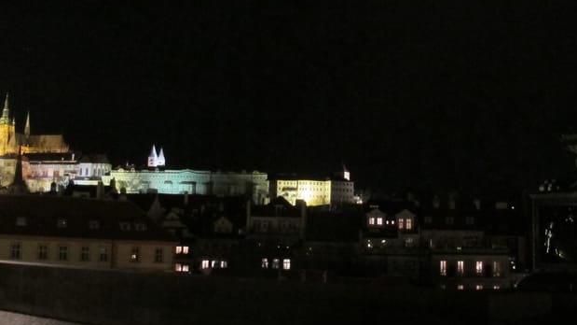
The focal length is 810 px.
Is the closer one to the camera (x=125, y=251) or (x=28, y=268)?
(x=28, y=268)

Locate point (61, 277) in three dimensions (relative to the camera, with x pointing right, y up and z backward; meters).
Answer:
(-4.41, -2.25, -15.88)

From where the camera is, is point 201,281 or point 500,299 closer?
point 500,299

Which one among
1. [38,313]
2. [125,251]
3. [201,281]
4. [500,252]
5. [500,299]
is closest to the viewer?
[500,299]

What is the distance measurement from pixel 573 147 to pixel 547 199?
2.59ft

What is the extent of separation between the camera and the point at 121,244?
6343 cm

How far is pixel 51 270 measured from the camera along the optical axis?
16.4 m

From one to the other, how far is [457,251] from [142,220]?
1157 inches

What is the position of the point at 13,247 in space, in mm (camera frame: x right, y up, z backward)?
(-20643, -6422, -61411)

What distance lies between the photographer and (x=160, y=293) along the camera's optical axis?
12.9 meters

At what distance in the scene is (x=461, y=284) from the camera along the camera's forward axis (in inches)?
2751

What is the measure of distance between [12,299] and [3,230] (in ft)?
151

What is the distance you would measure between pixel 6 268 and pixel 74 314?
408 centimetres

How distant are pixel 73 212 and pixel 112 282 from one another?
5287cm

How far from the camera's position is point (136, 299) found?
43.8 ft

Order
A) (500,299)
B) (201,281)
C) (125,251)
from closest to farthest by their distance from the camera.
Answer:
(500,299) → (201,281) → (125,251)

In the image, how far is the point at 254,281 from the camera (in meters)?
10.9

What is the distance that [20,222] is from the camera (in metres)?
62.8

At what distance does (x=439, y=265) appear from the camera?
75.4m

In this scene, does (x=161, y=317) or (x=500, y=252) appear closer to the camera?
(x=161, y=317)

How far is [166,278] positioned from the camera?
500 inches

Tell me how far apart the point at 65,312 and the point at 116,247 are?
4894cm

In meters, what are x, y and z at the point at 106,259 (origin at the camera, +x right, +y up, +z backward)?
(-14.10, -7.50, -63.21)
